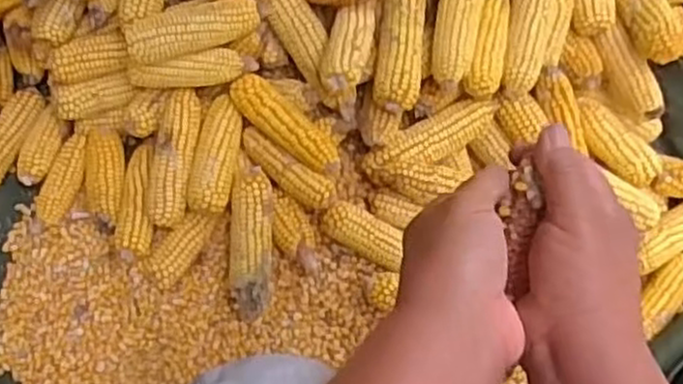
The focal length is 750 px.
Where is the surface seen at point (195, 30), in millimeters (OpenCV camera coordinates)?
(-152, -169, 769)

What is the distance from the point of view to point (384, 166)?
2.637ft

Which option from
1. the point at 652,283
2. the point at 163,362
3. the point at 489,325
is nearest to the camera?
the point at 489,325

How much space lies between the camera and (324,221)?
82.0 cm

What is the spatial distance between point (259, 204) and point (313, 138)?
0.089 meters

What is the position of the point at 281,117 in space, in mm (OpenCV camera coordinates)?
(-66, -79, 796)

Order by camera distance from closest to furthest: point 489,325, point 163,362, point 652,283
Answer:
point 489,325, point 163,362, point 652,283

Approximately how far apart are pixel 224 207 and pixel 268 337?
146mm

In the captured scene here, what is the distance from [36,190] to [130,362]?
0.224 m

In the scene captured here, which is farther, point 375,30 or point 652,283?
point 652,283

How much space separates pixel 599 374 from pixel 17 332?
24.60 inches

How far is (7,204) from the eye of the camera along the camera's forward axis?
0.835 meters

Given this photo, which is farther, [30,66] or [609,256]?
[30,66]

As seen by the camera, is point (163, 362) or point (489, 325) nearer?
point (489, 325)

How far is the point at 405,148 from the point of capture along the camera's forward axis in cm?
83.3

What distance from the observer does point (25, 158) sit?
82.5 centimetres

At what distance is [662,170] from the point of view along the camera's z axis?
92.8 centimetres

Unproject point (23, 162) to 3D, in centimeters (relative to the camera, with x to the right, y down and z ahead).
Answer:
(-36.4, -3.3, 82.3)

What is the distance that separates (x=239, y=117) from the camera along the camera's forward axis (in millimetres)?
820

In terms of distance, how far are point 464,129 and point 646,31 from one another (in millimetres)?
230

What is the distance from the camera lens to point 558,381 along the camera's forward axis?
386 mm

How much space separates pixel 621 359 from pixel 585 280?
0.040 metres

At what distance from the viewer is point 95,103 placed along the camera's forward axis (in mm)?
817
